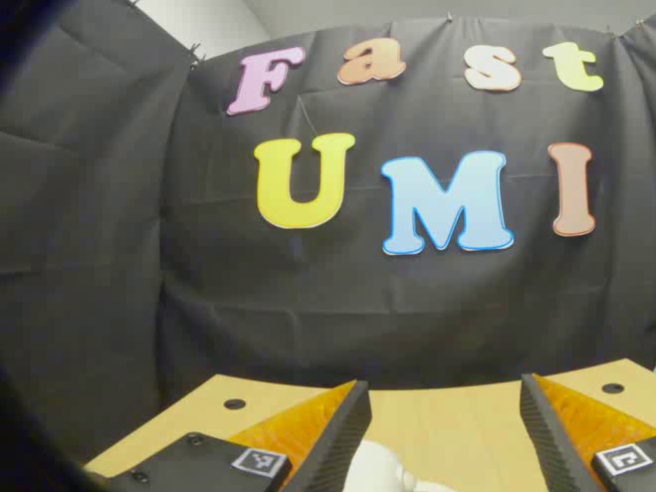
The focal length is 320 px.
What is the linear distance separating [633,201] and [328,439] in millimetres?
895

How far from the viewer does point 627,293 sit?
1.717 ft

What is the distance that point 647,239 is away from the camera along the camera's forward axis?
0.50 m

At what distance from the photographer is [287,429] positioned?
0.10m

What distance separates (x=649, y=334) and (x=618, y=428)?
0.86 meters

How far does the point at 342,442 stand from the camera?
0.10m

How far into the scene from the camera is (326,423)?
103 mm

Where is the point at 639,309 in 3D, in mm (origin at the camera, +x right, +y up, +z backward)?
(761, -203, -501)

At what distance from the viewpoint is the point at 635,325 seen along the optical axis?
1.652 feet

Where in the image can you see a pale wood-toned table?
(446, 430)

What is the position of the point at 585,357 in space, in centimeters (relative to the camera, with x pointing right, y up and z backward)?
(64.0, -35.4, -58.4)

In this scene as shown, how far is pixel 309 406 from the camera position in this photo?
0.386 feet

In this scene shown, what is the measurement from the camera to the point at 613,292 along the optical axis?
1.782ft
